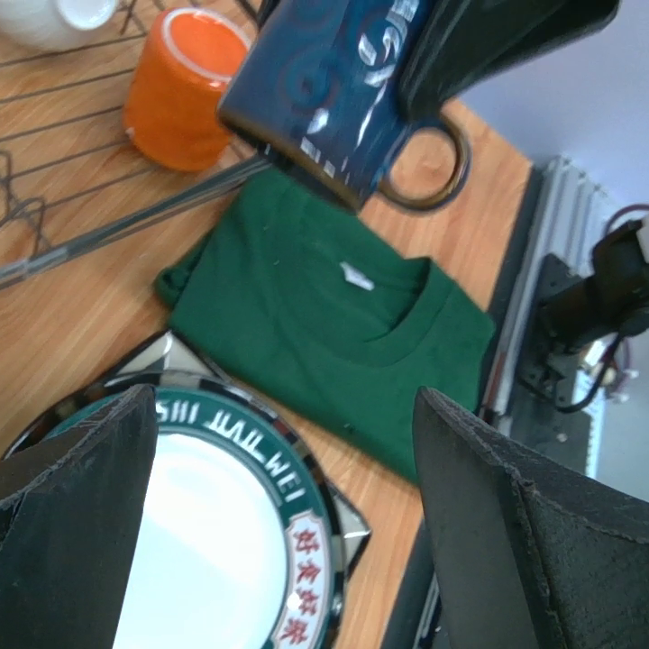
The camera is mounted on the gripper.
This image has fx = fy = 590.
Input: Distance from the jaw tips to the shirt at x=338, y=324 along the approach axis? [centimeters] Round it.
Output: About 23 centimeters, forward only.
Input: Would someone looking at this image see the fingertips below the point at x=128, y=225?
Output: Yes.
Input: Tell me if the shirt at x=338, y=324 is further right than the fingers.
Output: yes
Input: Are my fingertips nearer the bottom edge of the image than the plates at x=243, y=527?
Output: No.
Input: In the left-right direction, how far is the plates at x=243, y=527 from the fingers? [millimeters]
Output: Probably 27 millimeters left.
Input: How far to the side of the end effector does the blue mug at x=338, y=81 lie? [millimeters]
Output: It's 15 millimeters right.
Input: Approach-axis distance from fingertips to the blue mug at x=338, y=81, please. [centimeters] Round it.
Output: Roughly 9 centimeters ahead of the tips.
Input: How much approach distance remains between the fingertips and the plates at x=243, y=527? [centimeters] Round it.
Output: The plates at x=243, y=527: 6 centimeters.
